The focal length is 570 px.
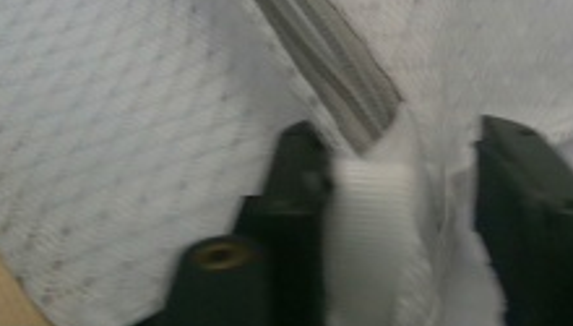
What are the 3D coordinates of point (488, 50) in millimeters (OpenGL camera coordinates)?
(47, 26, -125)

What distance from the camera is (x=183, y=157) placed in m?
0.12

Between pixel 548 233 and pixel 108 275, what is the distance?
0.257ft

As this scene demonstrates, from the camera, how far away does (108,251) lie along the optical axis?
0.370ft

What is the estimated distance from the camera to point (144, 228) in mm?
116

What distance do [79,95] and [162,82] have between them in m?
0.02

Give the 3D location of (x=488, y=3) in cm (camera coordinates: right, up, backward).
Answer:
(4.8, 3.8, -12.8)

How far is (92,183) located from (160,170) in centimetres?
1.4

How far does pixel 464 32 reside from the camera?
12.6cm

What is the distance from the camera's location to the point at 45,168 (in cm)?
12.5

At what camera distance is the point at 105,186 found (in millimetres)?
122

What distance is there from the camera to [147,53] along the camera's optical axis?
5.33 inches

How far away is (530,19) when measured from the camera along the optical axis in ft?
0.41

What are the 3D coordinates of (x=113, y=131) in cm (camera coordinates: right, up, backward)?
(-3.7, 0.7, -12.8)

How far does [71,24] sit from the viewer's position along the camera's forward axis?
142 millimetres

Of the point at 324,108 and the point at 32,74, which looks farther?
the point at 32,74

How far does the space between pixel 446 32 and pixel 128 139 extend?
2.94 inches

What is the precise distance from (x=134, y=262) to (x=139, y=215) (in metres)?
0.01
